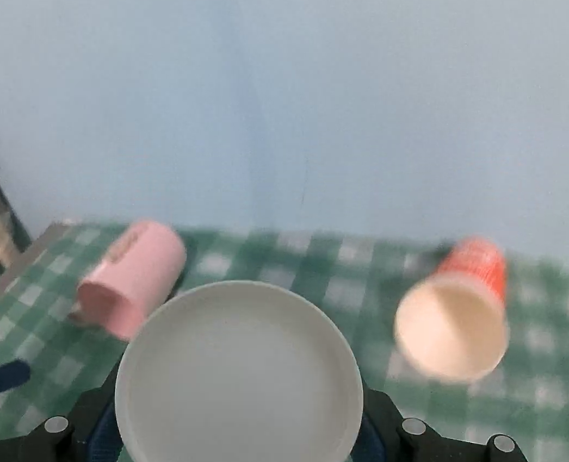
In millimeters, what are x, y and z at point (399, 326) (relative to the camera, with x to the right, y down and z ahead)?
(87, 69, 235)

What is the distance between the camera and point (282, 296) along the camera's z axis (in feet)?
0.303

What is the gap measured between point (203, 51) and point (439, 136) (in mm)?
222

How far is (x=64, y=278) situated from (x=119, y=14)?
1.008ft

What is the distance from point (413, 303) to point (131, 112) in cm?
32.8

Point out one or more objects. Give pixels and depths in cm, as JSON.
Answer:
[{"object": "orange cup", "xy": [458, 322], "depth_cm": 24.8}]

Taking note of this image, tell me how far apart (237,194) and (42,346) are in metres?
0.263

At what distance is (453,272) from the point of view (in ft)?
0.689

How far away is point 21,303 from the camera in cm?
30.7

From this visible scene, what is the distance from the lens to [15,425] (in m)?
0.184

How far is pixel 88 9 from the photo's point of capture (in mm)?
250

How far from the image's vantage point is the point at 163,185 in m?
0.375

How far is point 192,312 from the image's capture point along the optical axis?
8.7cm

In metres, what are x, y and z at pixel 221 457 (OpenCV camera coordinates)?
(-0.014, 0.055, 0.067)

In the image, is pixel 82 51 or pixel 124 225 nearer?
pixel 82 51

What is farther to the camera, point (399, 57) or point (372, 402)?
point (399, 57)

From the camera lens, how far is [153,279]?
0.264m

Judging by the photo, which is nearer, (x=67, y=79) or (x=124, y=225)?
(x=67, y=79)
